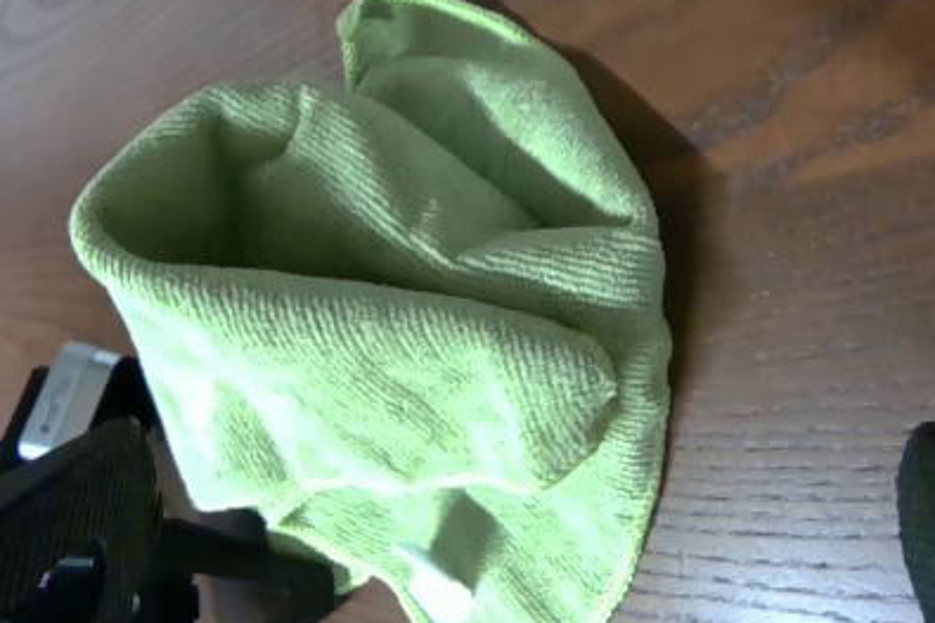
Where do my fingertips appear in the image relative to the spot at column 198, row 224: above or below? below
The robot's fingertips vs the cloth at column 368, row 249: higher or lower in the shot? lower
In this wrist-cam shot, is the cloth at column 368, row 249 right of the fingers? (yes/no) no
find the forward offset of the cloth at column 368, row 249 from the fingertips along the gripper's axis approx. 94 mm
